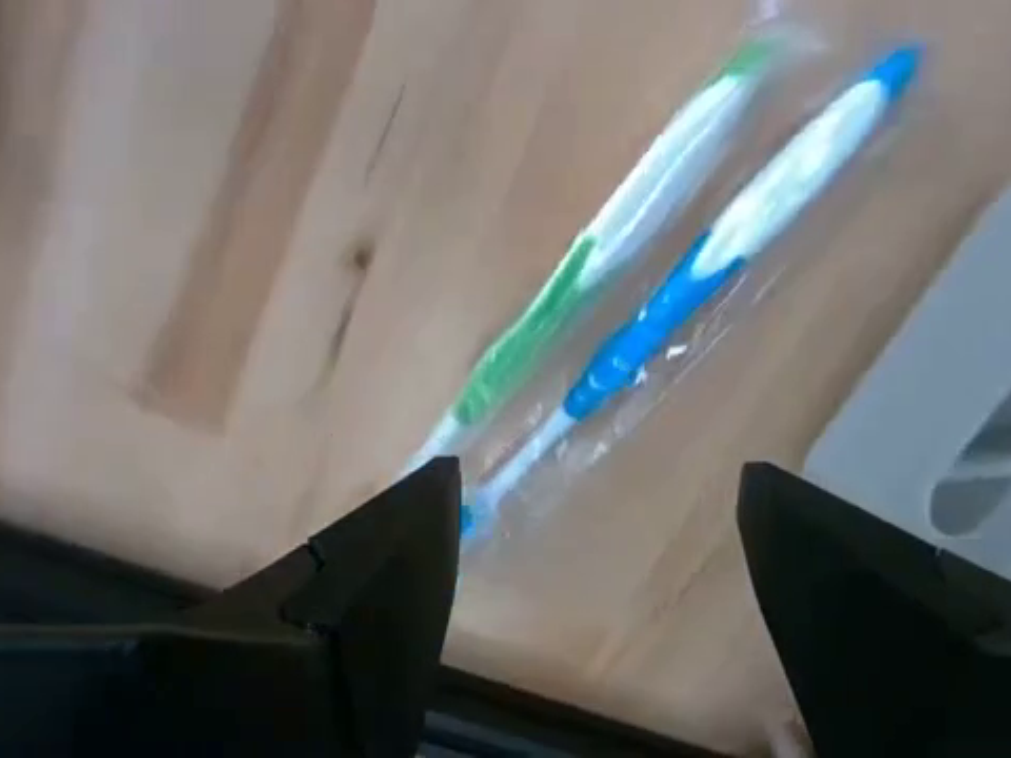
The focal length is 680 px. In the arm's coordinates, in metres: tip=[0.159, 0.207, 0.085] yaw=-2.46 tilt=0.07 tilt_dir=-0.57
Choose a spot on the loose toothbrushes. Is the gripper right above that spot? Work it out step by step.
Loose toothbrushes: at (681, 316)
Spot straight below the gripper: (593, 372)
Error right in the image ≈ 0.023 m
Error up in the image ≈ 0.016 m
Image right, in the arm's axes = (cos(yaw), sin(yaw)) = (cos(-2.46), sin(-2.46)) = (-0.777, -0.630)
Image up, in the arm's axes = (-sin(yaw), cos(yaw)) = (0.630, -0.777)
Move = error right × image right + error up × image up = 0.023 × (-0.777, -0.630) + 0.016 × (0.630, -0.777) = (-0.008, -0.027) m
Target = tip + move = (0.159, 0.207) + (-0.008, -0.027) = (0.151, 0.180) m
Distance to move = √((-0.008)² + (-0.027)²) = 0.028 m
Lined up (within 0.02 m)? 0.028 ≥ 0.02, so no
